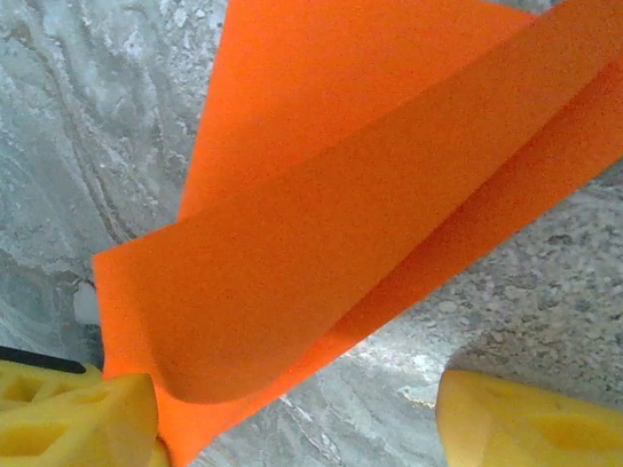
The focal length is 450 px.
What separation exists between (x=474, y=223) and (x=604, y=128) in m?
0.024

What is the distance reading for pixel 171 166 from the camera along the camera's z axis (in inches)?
4.58

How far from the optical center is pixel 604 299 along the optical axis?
0.253ft

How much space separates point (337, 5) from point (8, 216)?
0.150 metres

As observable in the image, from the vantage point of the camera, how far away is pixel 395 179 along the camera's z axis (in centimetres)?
6.5

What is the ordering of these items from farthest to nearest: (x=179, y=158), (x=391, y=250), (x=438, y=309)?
1. (x=179, y=158)
2. (x=438, y=309)
3. (x=391, y=250)

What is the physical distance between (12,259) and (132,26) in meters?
0.113

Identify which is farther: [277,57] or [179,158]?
[179,158]

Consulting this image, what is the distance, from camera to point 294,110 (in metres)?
0.085

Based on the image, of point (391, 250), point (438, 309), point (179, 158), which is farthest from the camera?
point (179, 158)

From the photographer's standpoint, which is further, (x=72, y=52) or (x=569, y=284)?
(x=72, y=52)

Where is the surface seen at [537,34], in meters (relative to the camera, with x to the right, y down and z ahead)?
(0.031, -0.027, 0.061)

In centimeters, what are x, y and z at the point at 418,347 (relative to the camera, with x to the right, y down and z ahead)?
(2.3, 2.4, 9.6)

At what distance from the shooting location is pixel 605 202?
0.073 m

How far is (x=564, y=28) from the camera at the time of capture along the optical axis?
0.201 feet

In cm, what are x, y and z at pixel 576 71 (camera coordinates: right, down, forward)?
(3.7, -2.3, 6.3)

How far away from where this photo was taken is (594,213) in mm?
74

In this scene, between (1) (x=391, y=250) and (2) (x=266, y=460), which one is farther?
(2) (x=266, y=460)

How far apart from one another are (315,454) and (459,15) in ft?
0.352

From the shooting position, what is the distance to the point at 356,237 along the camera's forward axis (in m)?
0.070

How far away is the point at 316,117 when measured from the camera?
3.26 inches

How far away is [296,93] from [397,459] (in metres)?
0.086

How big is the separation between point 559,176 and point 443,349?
0.135ft
